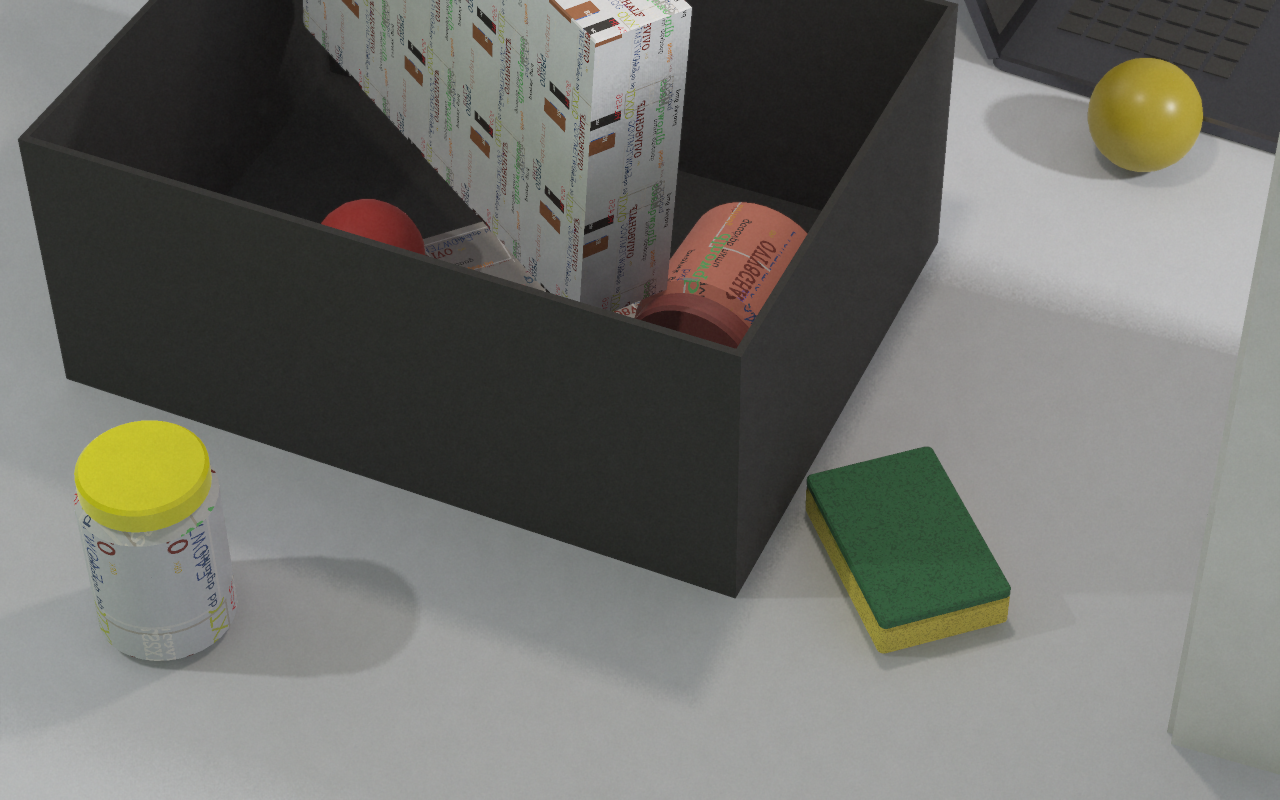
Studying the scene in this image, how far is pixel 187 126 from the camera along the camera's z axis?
1.636 metres

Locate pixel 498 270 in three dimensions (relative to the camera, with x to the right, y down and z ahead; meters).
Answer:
(-0.080, -0.073, 1.638)

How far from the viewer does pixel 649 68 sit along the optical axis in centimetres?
139.8

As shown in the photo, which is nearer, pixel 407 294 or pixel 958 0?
pixel 407 294

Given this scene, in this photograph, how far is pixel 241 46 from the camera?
1669 mm

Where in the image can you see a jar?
(154, 540)

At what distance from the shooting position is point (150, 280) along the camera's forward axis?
1.510 meters

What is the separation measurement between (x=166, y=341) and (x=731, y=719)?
0.369 m

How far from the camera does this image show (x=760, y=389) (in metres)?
1.408

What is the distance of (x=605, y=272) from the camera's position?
1.480m

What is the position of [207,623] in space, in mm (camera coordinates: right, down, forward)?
(-215, 111, 1440)

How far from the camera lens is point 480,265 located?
1.641m

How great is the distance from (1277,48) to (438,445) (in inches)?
24.36

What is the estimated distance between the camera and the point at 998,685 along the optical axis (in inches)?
56.57

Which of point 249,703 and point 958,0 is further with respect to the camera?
point 958,0

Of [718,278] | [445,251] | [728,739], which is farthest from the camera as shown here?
[445,251]

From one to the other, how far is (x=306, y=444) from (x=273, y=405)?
2.8cm

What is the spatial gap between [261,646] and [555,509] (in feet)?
0.542
